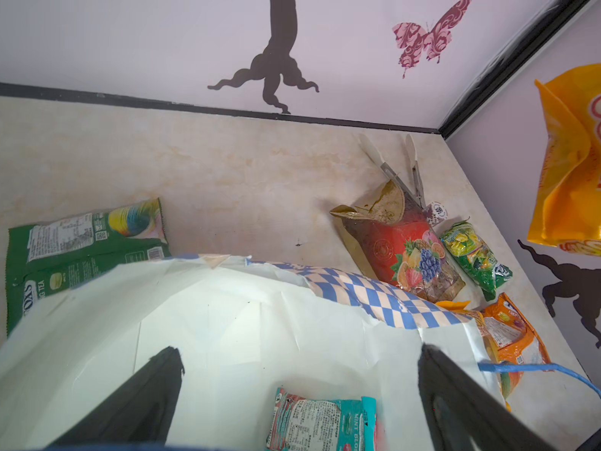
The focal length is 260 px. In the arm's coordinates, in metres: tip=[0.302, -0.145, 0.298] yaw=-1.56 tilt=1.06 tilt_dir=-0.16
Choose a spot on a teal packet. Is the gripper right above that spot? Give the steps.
Teal packet: pixel (321, 426)
Going straight down, the gripper lands at: (228, 384)
Gap right in the image: about 0.095 m
Gap up in the image: about -0.037 m
Image right, in the arm's axes = (cos(yaw), sin(yaw)) = (cos(-1.56), sin(-1.56)) = (0.011, -1.000)
Image up, in the arm's axes = (-sin(yaw), cos(yaw)) = (1.000, 0.011)
Move = gap right * image right + gap up * image up = 0.095 * (0.011, -1.000) + (-0.037) * (1.000, 0.011) = (-0.036, -0.095) m
Target = tip + move = (0.302, -0.145) + (-0.036, -0.095) = (0.266, -0.240) m
Distance to move = sqrt((-0.036)^2 + (-0.095)^2) = 0.102 m
Lined up (within 0.02 m)? 0.102 >= 0.02, so no
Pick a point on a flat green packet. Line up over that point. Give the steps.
Flat green packet: pixel (82, 252)
Going straight down, the gripper lands at: (228, 384)
Gap right in the image: about -0.197 m
Gap up in the image: about 0.129 m
Image right, in the arm's axes = (cos(yaw), sin(yaw)) = (cos(-1.56), sin(-1.56)) = (0.011, -1.000)
Image up, in the arm's axes = (-sin(yaw), cos(yaw)) = (1.000, 0.011)
Move = gap right * image right + gap up * image up = -0.197 * (0.011, -1.000) + 0.129 * (1.000, 0.011) = (0.127, 0.198) m
Target = tip + move = (0.302, -0.145) + (0.127, 0.198) = (0.429, 0.053) m
Distance to move = sqrt(0.127^2 + 0.198^2) = 0.235 m
Already lined up (within 0.02 m)? 0.235 >= 0.02, so no
